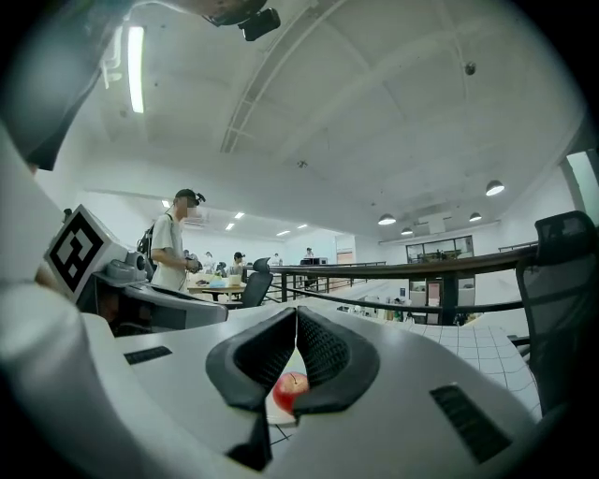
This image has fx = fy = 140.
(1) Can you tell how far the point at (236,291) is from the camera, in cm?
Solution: It's roughly 155.5 cm from the lens.
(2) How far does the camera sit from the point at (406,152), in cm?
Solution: The point at (406,152) sits about 250.6 cm away.
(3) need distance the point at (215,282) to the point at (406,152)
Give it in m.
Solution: ~4.452 m
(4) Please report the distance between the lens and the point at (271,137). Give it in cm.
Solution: It's roughly 251.5 cm from the lens.
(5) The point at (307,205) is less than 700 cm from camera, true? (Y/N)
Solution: Y
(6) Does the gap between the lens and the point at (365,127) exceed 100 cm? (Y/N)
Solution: Y
